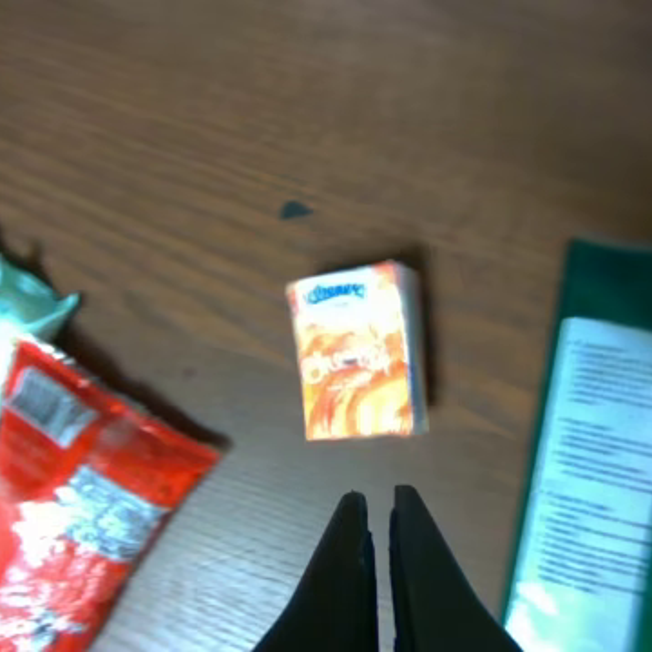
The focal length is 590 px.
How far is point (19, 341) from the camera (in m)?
0.283
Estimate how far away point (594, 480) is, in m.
0.259
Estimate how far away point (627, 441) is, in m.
0.259
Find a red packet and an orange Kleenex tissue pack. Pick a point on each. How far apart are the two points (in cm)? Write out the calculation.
Red packet: pixel (2, 578), depth ≈ 25.8 cm
Orange Kleenex tissue pack: pixel (354, 305), depth ≈ 26.2 cm
Gap in the image plane ≈ 19.8 cm
Depth gap = 26.2 - 25.8 = 0.4 cm
Total distance = √(gap in the image plane² + depth gap²) = √(19.8² + 0.4²) = 19.8 cm
